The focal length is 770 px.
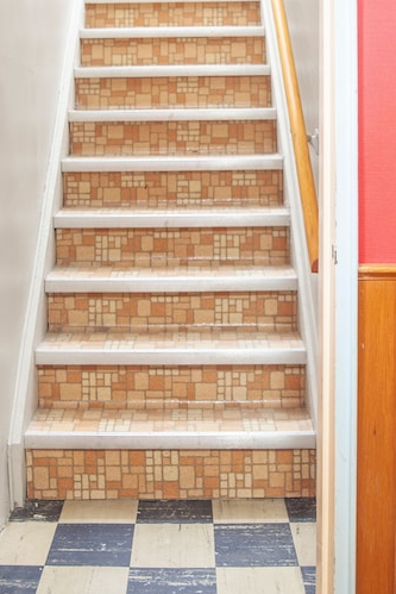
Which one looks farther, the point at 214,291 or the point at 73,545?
the point at 214,291

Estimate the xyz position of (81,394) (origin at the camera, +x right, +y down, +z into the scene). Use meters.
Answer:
(-0.41, 0.34, 2.83)

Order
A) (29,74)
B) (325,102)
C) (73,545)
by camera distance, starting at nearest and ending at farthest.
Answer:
(325,102) → (73,545) → (29,74)

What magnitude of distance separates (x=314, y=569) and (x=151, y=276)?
1193 millimetres

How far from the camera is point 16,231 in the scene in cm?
268

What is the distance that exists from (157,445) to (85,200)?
1191 millimetres

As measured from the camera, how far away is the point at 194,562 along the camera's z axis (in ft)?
7.61

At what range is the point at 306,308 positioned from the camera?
277 cm

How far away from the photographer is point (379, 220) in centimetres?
169

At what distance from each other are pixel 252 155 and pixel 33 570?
185cm

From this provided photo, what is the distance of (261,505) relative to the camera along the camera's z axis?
103 inches

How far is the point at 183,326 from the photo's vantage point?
9.70ft

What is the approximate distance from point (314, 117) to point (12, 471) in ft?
5.42

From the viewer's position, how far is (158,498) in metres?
2.67

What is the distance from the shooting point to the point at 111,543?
2427 millimetres

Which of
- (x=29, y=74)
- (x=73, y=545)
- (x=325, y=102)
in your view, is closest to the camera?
(x=325, y=102)

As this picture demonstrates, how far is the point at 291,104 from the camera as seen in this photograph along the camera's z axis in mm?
2637

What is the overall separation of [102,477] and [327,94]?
1550mm

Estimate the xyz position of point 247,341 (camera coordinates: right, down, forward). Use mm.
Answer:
(188, 159, 2878)

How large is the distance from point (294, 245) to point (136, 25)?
1688mm

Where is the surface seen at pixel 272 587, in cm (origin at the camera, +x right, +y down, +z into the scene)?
(21, 78, 220)

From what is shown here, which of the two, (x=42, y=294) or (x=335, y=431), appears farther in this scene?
(x=42, y=294)

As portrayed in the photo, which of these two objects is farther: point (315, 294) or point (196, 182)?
point (196, 182)
